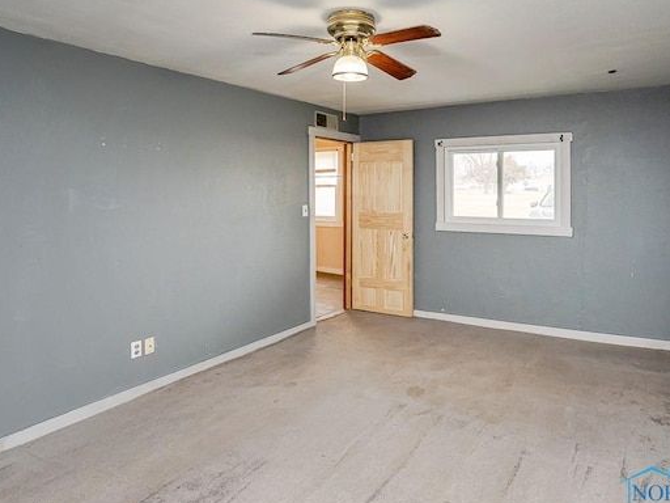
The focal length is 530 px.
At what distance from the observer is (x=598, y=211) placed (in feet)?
15.9

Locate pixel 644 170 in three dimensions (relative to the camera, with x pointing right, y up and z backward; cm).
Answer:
(276, 72, -463)

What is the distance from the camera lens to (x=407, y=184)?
5828mm

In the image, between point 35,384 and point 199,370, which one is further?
point 199,370

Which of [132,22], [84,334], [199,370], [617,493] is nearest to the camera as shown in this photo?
[617,493]

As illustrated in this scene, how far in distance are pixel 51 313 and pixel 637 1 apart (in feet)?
11.9

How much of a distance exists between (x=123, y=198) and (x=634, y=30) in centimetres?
335

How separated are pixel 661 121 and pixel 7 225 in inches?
198

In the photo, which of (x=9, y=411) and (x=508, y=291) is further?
(x=508, y=291)

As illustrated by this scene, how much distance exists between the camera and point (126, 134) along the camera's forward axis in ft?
11.8

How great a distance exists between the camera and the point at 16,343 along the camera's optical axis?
3.02 metres

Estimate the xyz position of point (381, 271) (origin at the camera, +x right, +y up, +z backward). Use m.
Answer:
(0.54, -0.24, -6.09)

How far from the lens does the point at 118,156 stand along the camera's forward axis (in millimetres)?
3560

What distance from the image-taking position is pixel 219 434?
3.11 m

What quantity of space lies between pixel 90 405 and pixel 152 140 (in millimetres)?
1836

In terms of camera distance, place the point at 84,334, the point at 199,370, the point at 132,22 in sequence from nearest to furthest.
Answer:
1. the point at 132,22
2. the point at 84,334
3. the point at 199,370

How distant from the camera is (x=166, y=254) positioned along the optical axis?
395 centimetres

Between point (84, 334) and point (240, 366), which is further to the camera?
point (240, 366)

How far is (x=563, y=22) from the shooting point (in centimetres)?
285

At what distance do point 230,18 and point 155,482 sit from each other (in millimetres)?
2403

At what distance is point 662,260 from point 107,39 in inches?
185

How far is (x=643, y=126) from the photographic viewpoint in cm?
461

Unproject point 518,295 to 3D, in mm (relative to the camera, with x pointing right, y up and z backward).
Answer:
(1885, -449, -5341)
